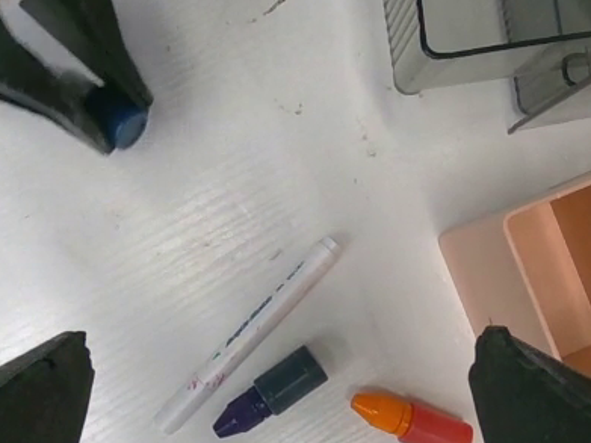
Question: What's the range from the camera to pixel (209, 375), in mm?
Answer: Pixel (209, 375) sits 308 millimeters from the camera.

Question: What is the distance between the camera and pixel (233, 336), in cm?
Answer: From where the picture was taken, pixel (233, 336) is about 31.4 centimeters away.

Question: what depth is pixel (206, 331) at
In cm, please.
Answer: Looking through the camera, pixel (206, 331) is about 31.8 centimeters away.

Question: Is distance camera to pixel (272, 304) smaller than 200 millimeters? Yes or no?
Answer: No.

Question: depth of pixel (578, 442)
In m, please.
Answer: Measured from the camera, pixel (578, 442) is 0.095 meters away.

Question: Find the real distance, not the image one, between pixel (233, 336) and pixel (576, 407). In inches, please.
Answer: The actual distance between pixel (233, 336) and pixel (576, 407) is close to 9.1 inches.

